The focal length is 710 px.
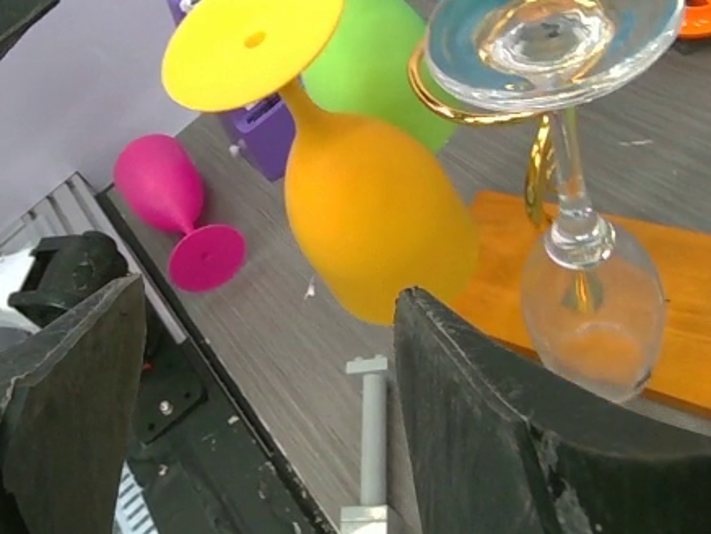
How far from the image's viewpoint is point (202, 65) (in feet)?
0.818

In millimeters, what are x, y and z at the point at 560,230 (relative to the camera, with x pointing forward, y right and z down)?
(275, 77, -14)

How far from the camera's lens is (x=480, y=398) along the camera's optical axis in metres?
0.089

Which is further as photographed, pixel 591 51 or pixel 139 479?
pixel 139 479

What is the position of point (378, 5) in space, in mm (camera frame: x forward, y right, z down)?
(367, 12, -138)

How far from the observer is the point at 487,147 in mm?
639

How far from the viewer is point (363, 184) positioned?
0.300 meters

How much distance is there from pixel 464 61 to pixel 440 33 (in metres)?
0.014

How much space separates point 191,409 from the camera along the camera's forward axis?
59.3 cm

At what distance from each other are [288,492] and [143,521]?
124mm

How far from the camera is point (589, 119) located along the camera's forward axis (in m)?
0.616

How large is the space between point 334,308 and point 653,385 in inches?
9.81

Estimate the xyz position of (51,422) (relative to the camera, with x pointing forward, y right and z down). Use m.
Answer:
(0.088, -0.039, 0.020)

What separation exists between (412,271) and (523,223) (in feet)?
0.822

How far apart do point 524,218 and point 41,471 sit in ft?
1.661

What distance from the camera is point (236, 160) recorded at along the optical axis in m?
0.758

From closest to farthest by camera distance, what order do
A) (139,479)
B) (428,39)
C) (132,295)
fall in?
(132,295), (428,39), (139,479)

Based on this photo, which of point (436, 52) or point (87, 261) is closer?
point (436, 52)

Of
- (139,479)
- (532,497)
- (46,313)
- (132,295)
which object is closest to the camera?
(532,497)

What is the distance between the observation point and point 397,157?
1.006 ft

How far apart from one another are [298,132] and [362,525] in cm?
27.9

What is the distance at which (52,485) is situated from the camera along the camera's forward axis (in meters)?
0.089

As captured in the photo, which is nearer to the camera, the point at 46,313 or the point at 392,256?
the point at 392,256
